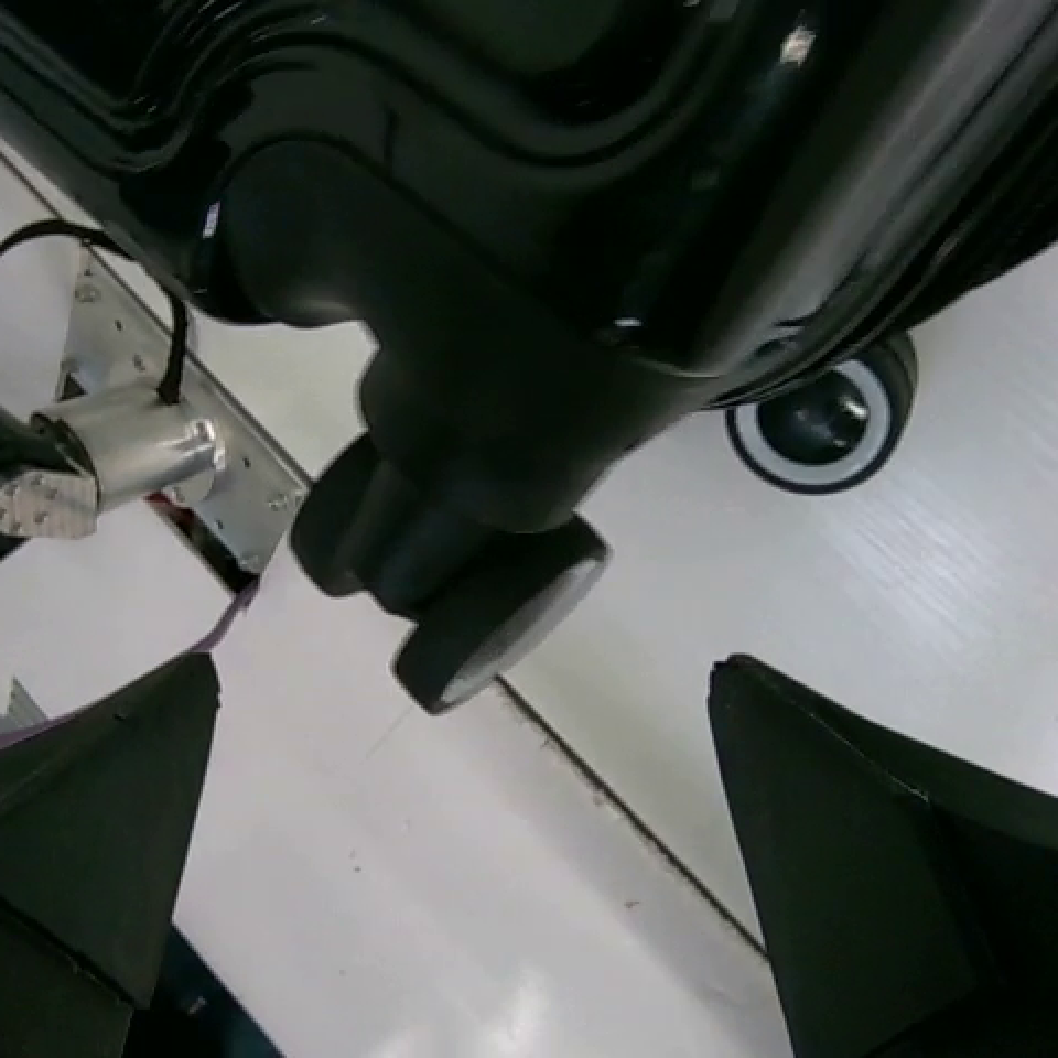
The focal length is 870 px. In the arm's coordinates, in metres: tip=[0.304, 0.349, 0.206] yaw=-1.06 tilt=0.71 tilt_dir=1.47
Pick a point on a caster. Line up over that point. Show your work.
Caster: at (818, 439)
Spot straight below the gripper: (542, 599)
Offset right in the picture ≈ 0.012 m
Offset up in the picture ≈ -0.013 m, ignoring height (the point only appears above the landing spot because of the viewpoint)
Picture right, in the arm's axes = (cos(yaw), sin(yaw)) = (cos(-1.06), sin(-1.06)) = (0.489, -0.872)
Picture up, in the arm's axes = (-sin(yaw), cos(yaw)) = (0.872, 0.489)
Move = offset right × picture right + offset up × picture up = 0.012 × (0.489, -0.872) + (-0.013) × (0.872, 0.489) = (-0.005, -0.017) m
Goal = tip + move = (0.304, 0.349) + (-0.005, -0.017) = (0.299, 0.332) m
Distance to move = √((-0.005)² + (-0.017)²) = 0.018 m
Already lined up (within 0.02 m)? 0.018 < 0.02, so yes
